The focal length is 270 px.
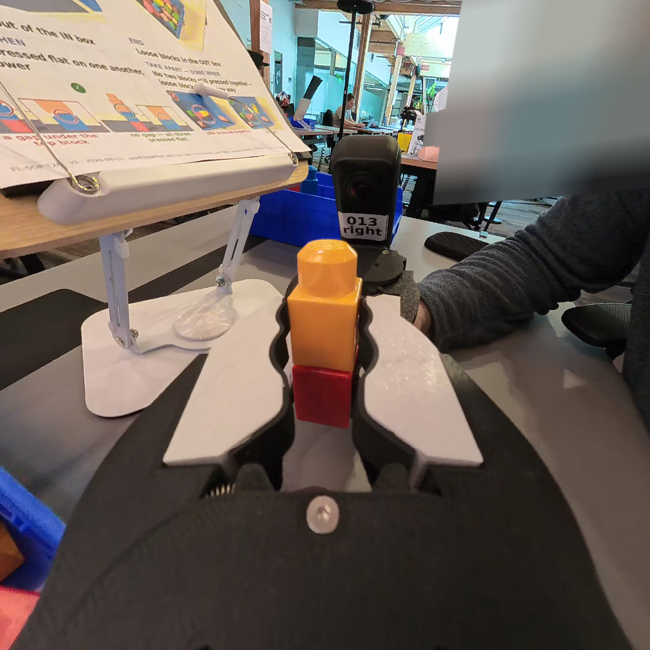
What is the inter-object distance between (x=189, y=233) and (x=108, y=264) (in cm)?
37.7

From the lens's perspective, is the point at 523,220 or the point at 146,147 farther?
the point at 523,220

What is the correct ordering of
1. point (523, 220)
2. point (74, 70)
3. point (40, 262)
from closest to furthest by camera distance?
point (74, 70), point (40, 262), point (523, 220)

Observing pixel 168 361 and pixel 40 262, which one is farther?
pixel 40 262

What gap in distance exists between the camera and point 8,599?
0.120 m

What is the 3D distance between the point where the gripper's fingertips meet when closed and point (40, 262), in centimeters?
207.7

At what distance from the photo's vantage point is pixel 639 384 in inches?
11.52

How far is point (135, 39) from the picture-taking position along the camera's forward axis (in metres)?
0.200

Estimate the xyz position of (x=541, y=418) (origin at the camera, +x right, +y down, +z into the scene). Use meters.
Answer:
(0.217, 0.094, 0.273)

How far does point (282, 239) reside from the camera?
0.545 metres

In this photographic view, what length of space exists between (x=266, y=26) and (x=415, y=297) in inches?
192.48

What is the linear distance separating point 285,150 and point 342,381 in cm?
25.4

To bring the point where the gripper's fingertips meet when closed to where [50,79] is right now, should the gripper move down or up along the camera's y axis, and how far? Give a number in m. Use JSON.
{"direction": "up", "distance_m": 0.125}

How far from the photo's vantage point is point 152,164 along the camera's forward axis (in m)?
0.161

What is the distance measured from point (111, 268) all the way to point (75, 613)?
0.223 metres

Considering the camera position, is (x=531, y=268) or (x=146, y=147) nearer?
(x=146, y=147)

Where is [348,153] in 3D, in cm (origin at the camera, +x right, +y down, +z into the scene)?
(1.5, -10.8, 17.2)

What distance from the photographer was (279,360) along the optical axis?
0.321 ft

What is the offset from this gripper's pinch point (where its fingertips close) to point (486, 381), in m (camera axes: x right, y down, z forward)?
(0.181, 0.074, 0.164)

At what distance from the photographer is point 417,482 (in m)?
0.064

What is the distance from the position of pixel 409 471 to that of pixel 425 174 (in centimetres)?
201.2

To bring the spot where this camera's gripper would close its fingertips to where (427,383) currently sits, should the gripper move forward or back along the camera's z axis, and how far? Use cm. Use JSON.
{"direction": "back", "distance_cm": 6.2}

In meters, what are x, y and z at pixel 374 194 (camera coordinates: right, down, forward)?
(0.034, -0.091, 0.190)

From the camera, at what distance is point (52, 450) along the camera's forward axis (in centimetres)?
20.1

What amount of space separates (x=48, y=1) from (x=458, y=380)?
305 mm

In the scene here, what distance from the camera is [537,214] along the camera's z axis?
426.3 centimetres

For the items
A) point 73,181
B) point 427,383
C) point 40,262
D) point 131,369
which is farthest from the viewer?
point 40,262
